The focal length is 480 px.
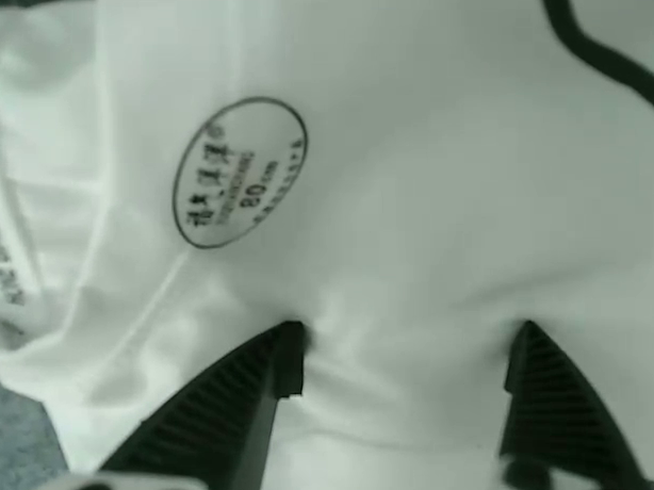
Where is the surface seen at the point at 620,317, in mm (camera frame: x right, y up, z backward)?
(71, -18, -118)

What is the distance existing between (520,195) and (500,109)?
0.063 feet

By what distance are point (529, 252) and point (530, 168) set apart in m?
0.020

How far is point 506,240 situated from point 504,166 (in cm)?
1.7

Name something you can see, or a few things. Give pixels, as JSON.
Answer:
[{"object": "round label", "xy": [241, 172]}]

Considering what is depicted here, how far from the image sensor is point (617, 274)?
0.115m

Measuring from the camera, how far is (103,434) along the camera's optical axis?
0.131 meters

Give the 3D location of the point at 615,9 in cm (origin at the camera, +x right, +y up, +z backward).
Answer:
(5.3, 4.4, -8.9)

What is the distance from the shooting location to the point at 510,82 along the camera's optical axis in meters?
0.095

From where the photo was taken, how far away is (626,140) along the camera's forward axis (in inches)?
3.91

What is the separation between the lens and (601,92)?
9.9cm

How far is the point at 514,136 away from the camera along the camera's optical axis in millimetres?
99

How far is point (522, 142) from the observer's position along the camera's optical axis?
3.90 inches

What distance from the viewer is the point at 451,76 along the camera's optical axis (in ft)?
0.309
